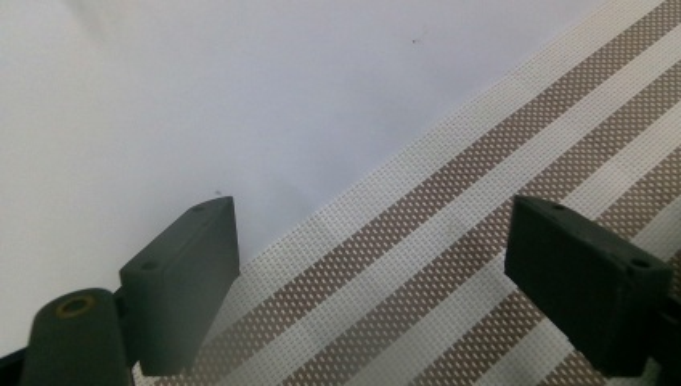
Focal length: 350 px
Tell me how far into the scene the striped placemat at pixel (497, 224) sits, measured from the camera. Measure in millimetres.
119

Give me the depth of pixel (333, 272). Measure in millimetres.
115

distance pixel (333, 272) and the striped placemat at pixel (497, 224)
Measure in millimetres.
58

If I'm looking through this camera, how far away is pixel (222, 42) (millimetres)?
149

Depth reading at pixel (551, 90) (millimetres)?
136

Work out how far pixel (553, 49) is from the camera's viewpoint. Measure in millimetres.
143

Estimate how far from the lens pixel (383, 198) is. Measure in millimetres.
123

